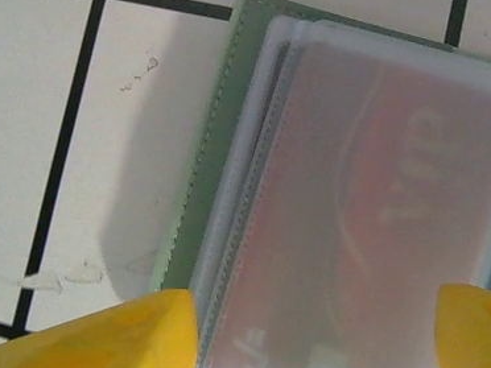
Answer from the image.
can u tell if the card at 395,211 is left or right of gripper right
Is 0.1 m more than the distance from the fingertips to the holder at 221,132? yes
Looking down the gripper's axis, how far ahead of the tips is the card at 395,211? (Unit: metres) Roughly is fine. 0.04 m
